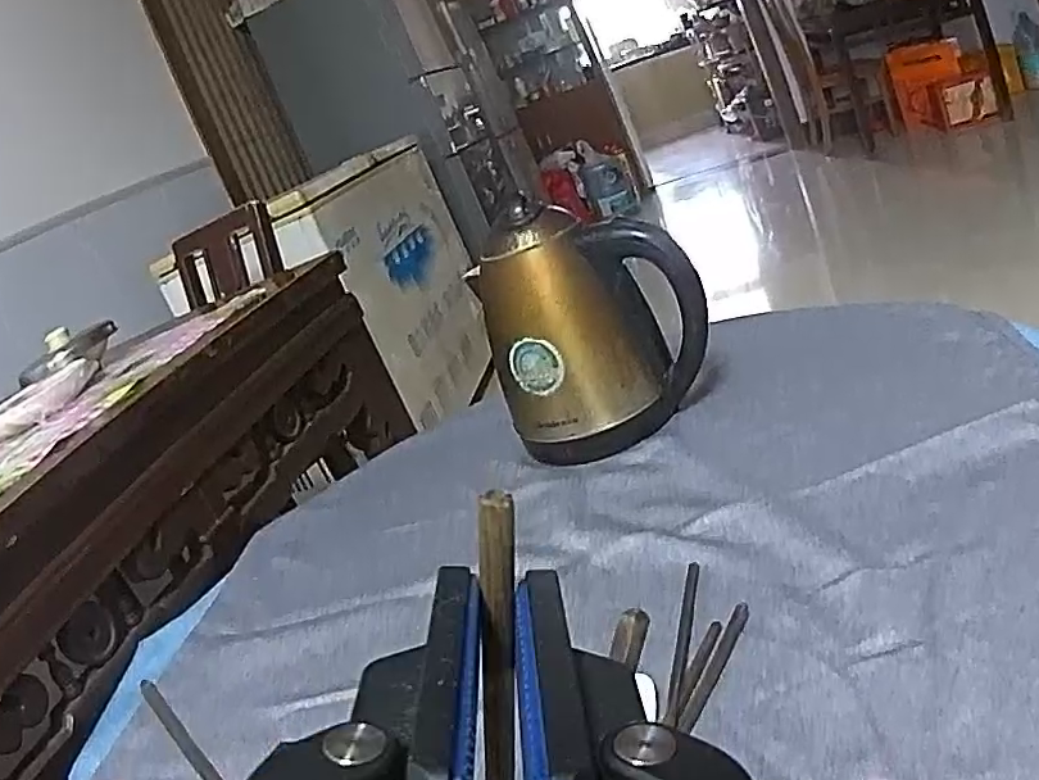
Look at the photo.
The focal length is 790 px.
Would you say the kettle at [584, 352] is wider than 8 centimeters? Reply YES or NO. YES.
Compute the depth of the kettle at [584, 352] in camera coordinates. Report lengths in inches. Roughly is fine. Estimated at 26 inches.
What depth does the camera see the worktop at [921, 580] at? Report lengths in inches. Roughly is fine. Roughly 15 inches from the viewpoint.
